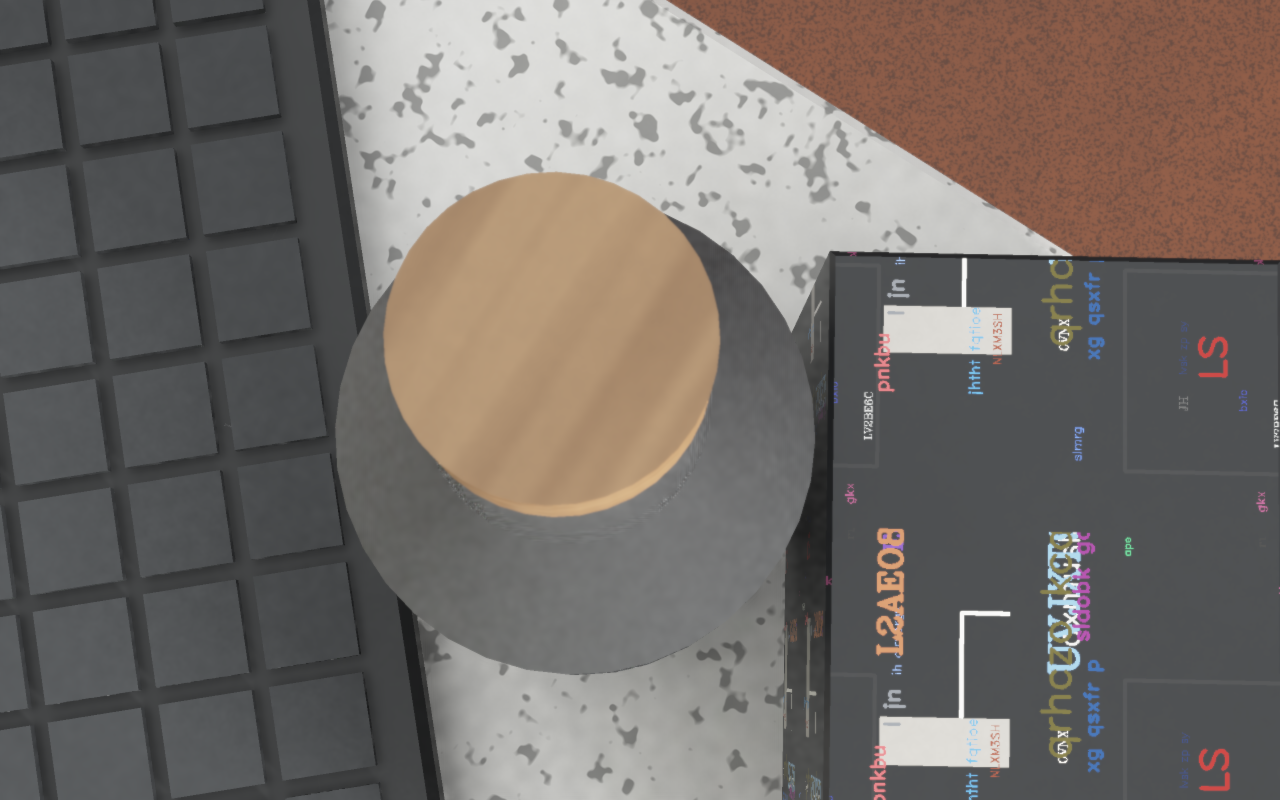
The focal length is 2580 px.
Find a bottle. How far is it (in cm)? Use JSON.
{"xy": [573, 428], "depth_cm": 22.9}
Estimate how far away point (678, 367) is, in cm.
22.9
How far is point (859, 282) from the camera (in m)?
0.364
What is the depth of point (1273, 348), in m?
0.363
